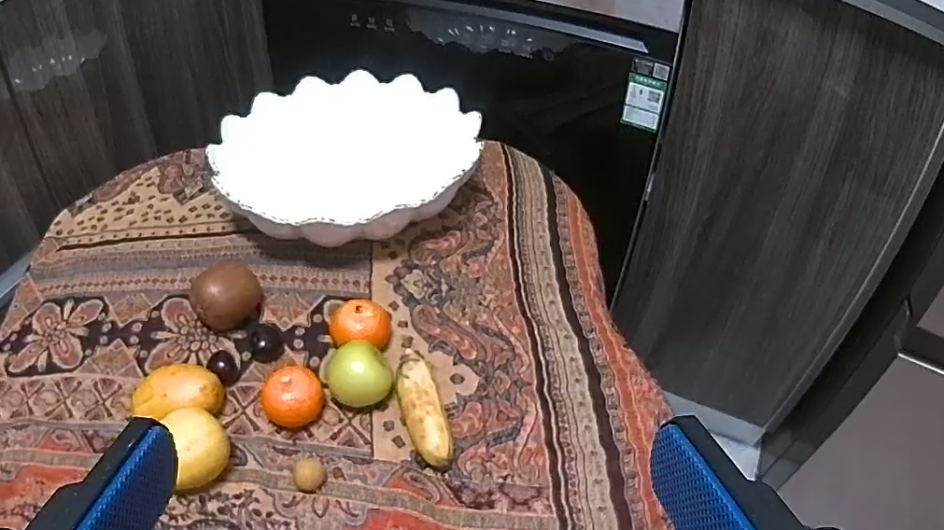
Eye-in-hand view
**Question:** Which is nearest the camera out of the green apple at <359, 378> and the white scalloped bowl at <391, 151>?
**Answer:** green apple

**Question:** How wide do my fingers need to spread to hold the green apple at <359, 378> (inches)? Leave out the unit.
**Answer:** 1.8

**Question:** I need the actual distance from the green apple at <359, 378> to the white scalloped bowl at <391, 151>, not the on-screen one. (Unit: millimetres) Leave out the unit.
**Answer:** 321

